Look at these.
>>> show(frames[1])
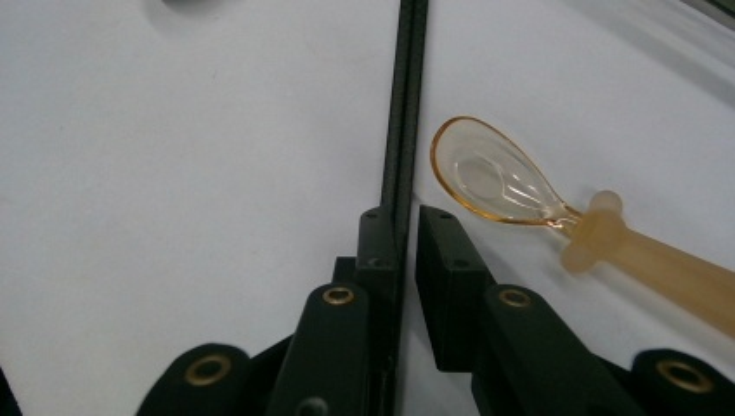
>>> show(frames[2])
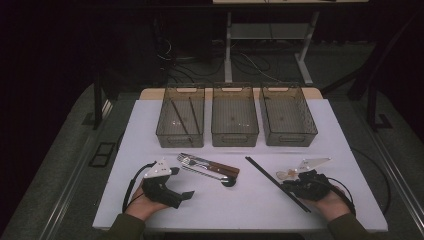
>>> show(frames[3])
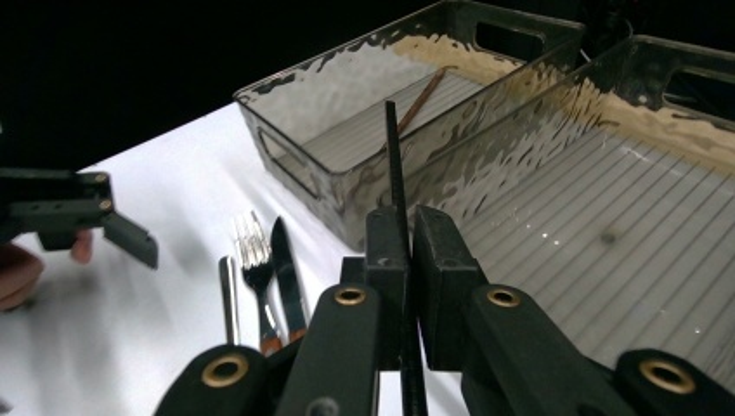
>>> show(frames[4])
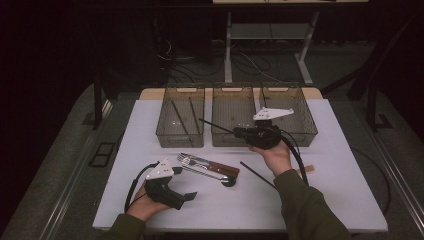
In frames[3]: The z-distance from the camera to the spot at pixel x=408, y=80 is 42.0 cm.
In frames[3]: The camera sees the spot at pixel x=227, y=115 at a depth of 43.8 cm.
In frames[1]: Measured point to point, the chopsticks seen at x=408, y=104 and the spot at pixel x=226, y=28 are 8.8 cm apart.
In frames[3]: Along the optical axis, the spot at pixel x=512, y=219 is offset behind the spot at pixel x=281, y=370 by 21.0 cm.
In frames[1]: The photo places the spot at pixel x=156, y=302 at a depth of 11.9 cm.
